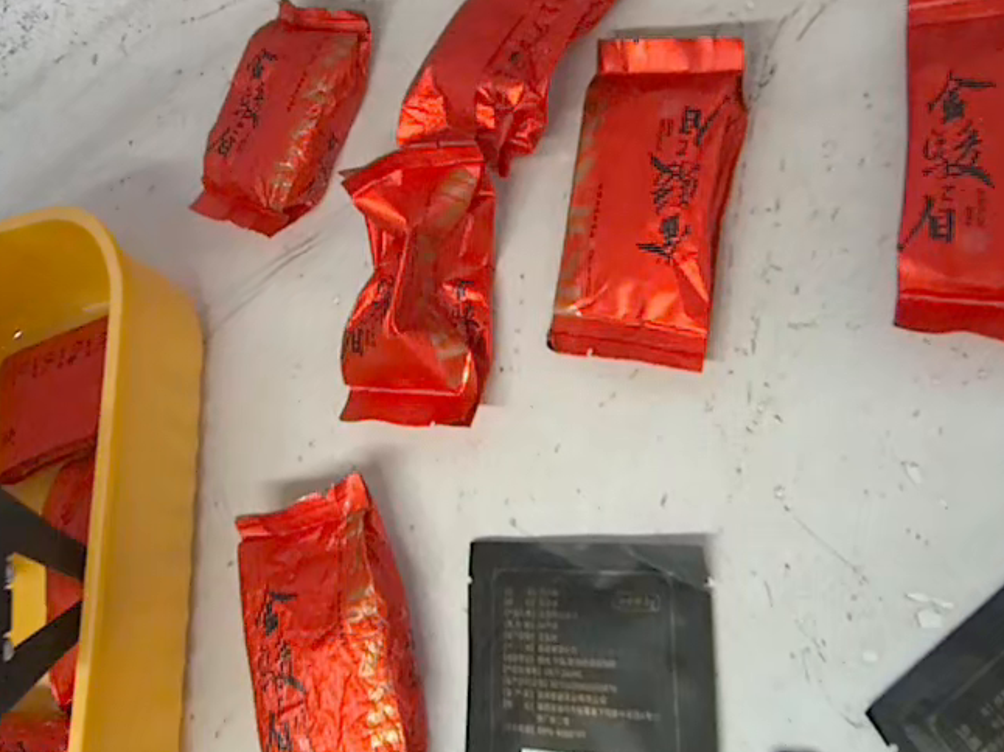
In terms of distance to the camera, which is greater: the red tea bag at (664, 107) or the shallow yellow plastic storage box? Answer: the shallow yellow plastic storage box
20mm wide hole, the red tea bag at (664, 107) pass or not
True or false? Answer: false
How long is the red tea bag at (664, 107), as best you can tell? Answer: 103mm
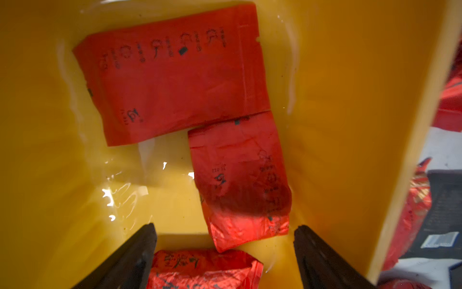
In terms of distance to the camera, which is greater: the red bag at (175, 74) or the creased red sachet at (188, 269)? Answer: the creased red sachet
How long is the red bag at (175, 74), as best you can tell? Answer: 97mm
